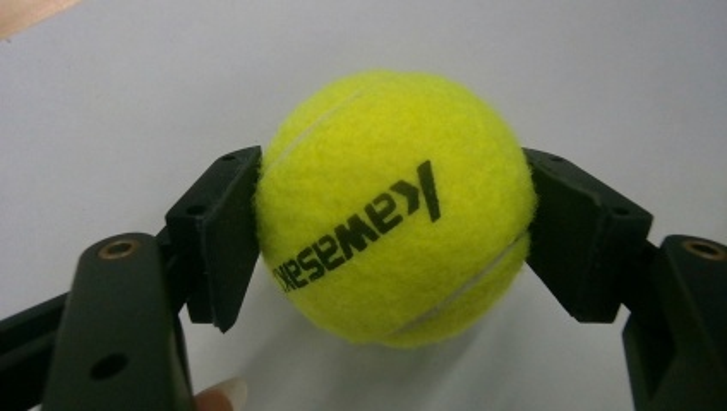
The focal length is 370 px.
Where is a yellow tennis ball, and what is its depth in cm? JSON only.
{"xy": [395, 196], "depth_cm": 7.7}
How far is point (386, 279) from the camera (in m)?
0.081
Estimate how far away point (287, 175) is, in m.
0.086
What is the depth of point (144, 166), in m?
0.138
